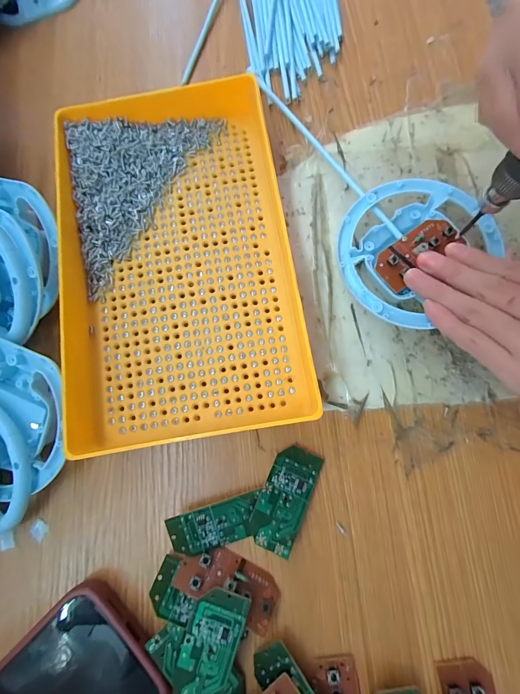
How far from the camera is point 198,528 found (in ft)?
0.656

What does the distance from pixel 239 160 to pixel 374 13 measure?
197mm

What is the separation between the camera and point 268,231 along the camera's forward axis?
24.0 centimetres

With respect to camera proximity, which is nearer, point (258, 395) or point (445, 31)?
point (258, 395)

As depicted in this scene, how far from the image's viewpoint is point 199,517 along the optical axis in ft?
0.656

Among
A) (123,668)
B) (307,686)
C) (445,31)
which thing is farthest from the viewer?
(445,31)

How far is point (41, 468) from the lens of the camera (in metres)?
0.205

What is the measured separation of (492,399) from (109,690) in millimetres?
320

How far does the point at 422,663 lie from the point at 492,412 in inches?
5.93

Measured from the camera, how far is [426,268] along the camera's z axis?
215 millimetres

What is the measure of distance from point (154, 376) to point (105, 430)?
0.046 m

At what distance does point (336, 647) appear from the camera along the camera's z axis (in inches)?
7.60

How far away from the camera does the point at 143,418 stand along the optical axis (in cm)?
21.6

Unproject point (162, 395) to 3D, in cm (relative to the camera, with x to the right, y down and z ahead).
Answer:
(-6.4, 3.2, 21.9)

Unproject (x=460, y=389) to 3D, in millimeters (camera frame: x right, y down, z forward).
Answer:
(132, 28, 219)

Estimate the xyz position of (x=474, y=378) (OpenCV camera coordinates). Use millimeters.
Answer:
(142, 21, 220)

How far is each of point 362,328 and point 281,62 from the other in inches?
9.29

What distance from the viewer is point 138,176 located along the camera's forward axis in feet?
0.803

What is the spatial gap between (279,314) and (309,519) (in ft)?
0.434

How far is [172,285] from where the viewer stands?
23.3cm

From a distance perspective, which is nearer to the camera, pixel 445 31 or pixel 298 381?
pixel 298 381

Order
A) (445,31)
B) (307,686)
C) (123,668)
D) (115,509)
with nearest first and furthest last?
(307,686), (115,509), (123,668), (445,31)

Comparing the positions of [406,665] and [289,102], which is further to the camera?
[289,102]
